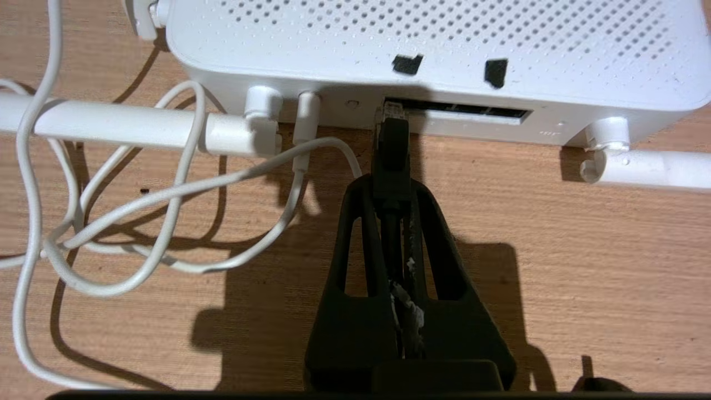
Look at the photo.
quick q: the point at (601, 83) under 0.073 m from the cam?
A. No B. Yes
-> A
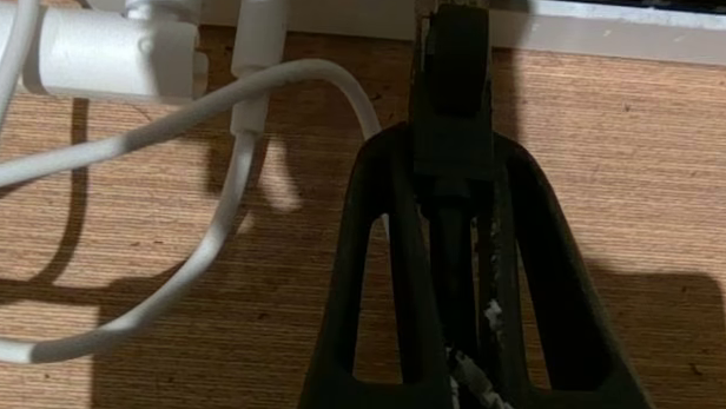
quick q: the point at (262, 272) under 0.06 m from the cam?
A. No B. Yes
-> A
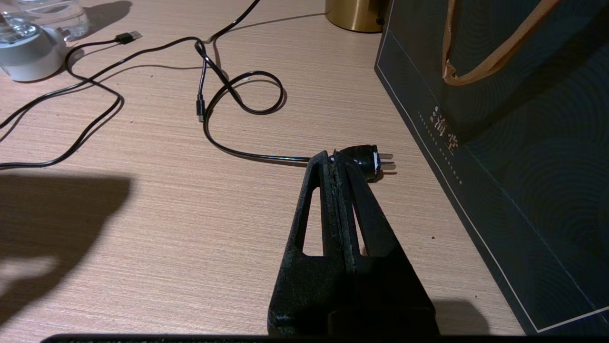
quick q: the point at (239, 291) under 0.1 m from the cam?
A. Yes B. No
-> B
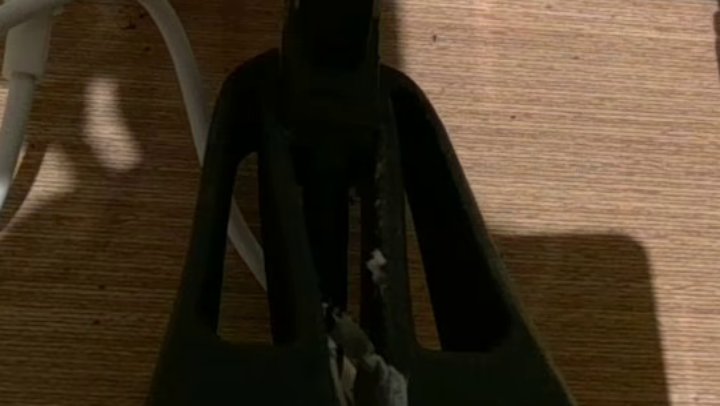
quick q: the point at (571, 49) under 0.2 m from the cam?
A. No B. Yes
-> B
